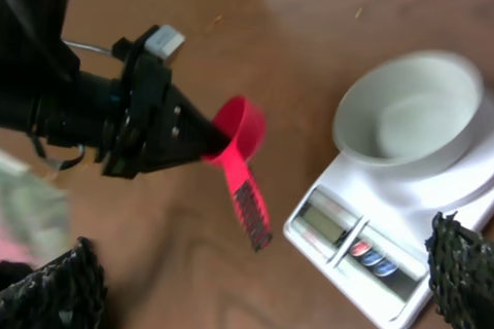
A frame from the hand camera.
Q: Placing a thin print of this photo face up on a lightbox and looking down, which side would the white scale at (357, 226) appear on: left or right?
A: right
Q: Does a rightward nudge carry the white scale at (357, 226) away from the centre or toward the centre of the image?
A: away from the centre
